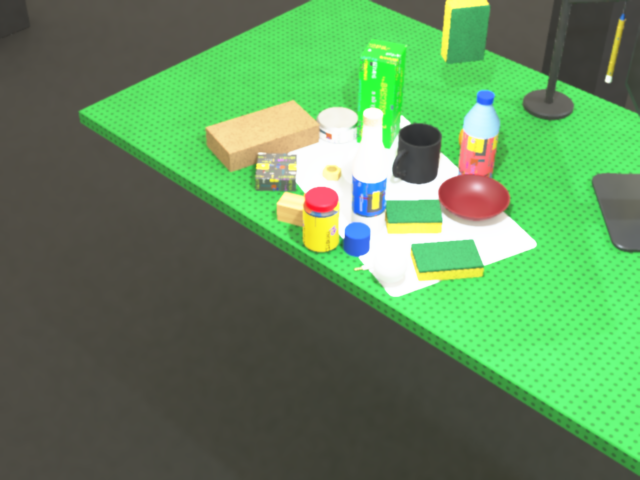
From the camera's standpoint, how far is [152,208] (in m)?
3.08

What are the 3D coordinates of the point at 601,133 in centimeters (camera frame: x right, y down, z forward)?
(56.0, -21.2, 196.8)

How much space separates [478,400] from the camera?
249.3 cm

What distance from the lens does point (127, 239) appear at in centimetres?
296.2

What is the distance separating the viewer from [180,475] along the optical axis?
7.573 ft

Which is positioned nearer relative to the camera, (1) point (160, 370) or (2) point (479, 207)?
(2) point (479, 207)

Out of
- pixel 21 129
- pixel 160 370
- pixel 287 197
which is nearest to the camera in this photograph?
pixel 287 197

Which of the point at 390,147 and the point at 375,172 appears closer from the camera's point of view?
the point at 375,172

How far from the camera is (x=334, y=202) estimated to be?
5.318 ft

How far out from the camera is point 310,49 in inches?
87.17

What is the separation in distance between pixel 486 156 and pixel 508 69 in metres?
0.44

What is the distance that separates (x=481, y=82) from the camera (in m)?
2.11

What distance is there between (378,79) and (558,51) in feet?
1.27

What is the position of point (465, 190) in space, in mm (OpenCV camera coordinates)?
(266, -90, 1804)

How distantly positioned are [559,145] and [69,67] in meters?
2.33

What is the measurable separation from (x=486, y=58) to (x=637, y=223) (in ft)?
2.03

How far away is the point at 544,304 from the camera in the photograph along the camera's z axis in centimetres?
158.8

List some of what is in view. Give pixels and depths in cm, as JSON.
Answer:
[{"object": "bowl", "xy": [473, 196], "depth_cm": 179.8}, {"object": "mug", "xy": [417, 158], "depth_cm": 179.2}]
